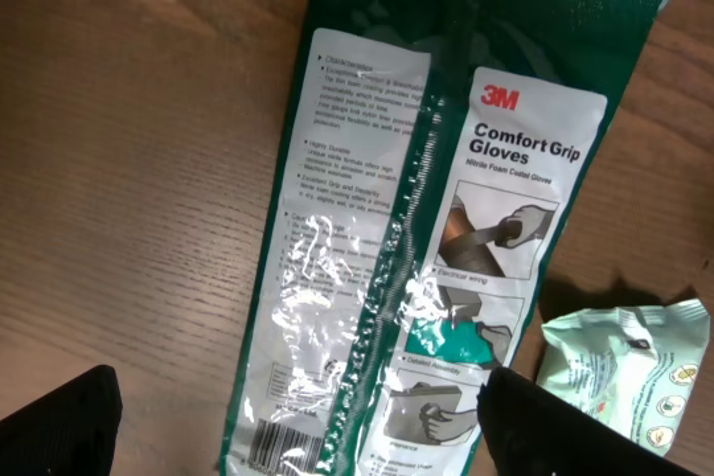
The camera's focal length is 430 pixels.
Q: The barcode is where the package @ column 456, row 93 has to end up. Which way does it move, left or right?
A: left
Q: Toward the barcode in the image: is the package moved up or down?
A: down
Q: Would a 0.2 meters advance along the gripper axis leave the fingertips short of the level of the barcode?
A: no
